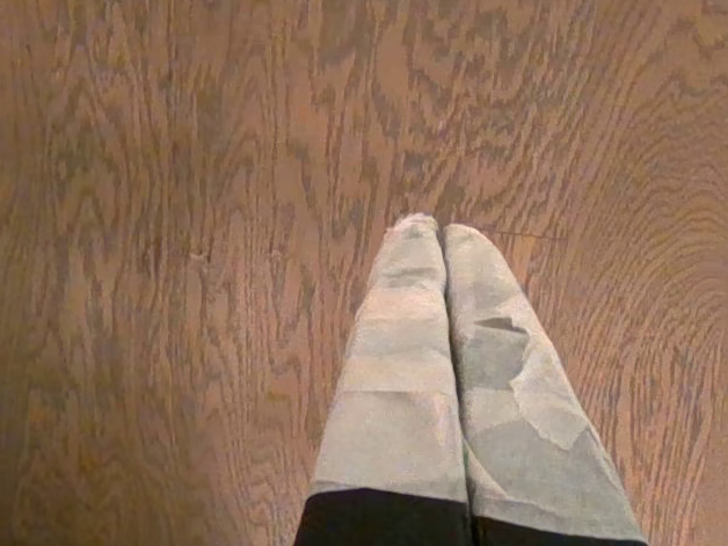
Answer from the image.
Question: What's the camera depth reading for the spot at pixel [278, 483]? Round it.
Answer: Looks like 60 centimetres.

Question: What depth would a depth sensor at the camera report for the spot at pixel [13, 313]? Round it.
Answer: Roughly 59 centimetres from the viewpoint.

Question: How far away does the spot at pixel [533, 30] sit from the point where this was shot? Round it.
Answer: Roughly 58 centimetres from the viewpoint.

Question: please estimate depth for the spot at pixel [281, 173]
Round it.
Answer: 58 centimetres, roughly.

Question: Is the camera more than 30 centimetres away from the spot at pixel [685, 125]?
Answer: Yes.

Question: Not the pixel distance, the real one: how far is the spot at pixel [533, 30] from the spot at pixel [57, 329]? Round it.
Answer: Around 44 centimetres, point to point.

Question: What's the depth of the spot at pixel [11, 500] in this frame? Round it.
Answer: 60 centimetres.

